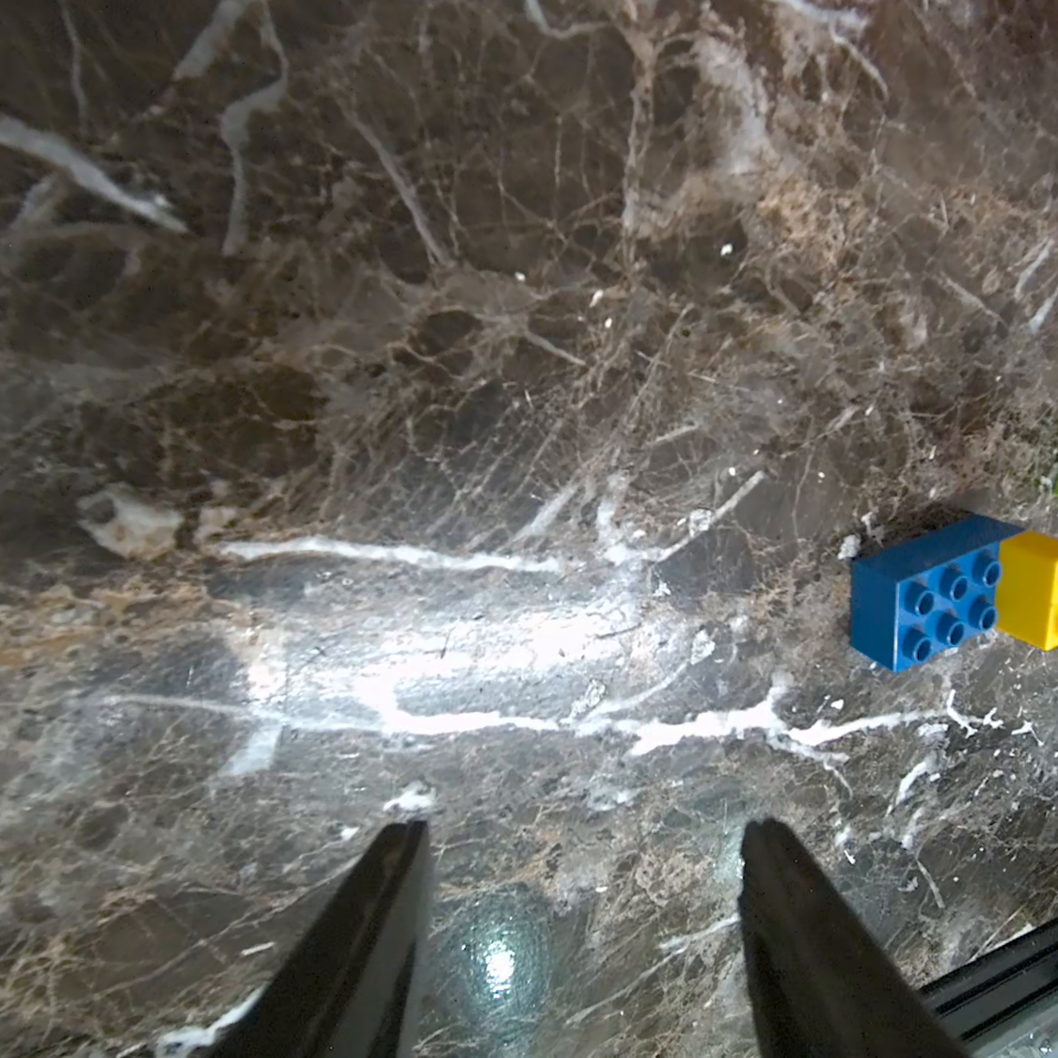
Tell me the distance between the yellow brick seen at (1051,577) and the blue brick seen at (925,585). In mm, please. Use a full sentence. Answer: The distance separating the yellow brick seen at (1051,577) and the blue brick seen at (925,585) is roughly 40 mm.
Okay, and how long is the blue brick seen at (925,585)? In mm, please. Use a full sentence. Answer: The estimate for the length of the blue brick seen at (925,585) is 55 mm.
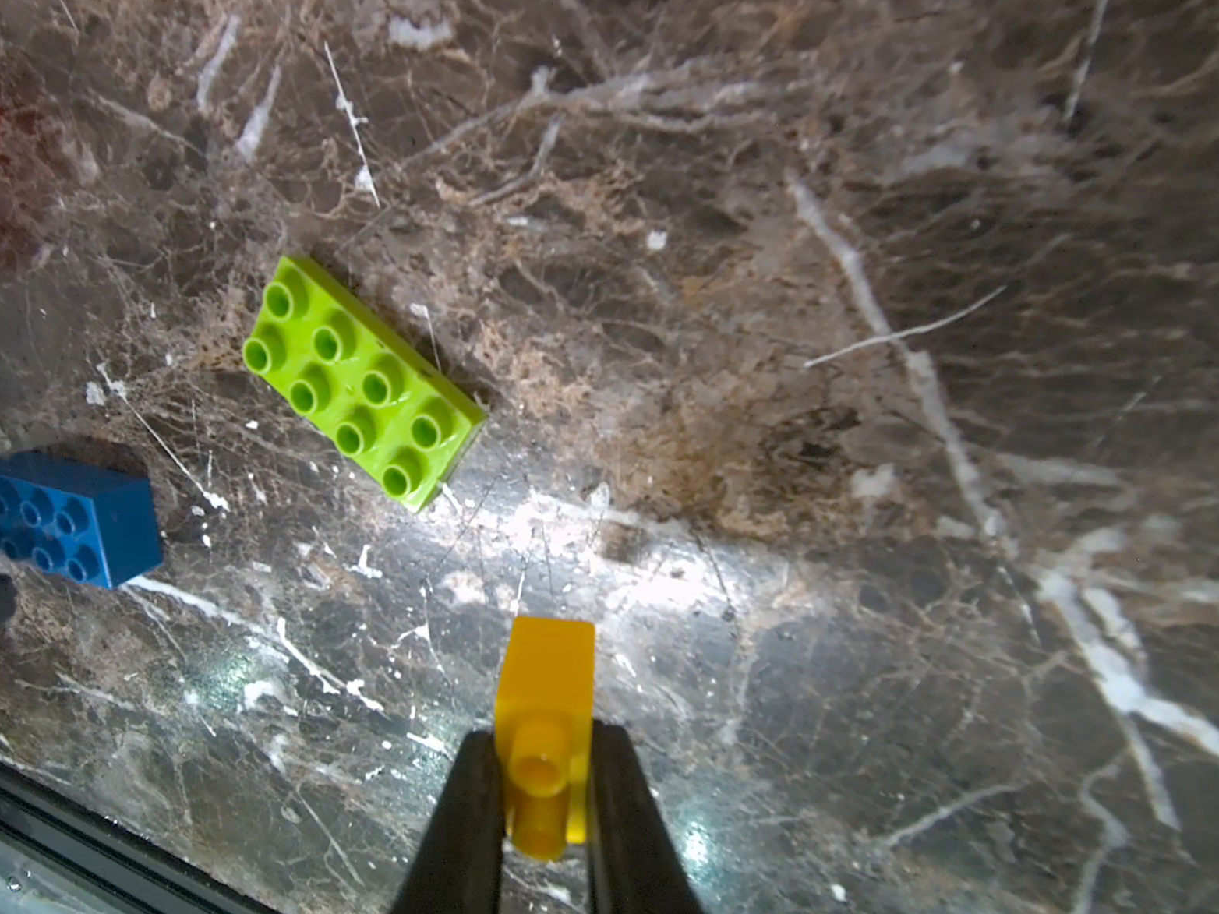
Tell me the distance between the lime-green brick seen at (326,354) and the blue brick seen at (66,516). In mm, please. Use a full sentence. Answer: The distance separating the lime-green brick seen at (326,354) and the blue brick seen at (66,516) is roughly 116 mm.
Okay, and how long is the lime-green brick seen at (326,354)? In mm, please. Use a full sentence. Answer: The estimate for the length of the lime-green brick seen at (326,354) is 62 mm.
